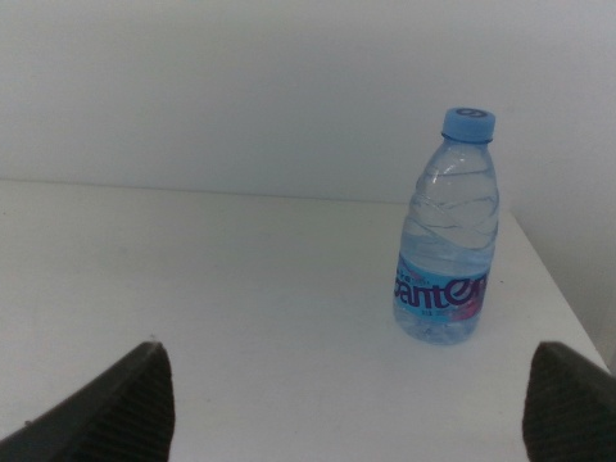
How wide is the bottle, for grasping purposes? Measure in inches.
2.3 inches
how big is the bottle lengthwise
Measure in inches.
6.4 inches
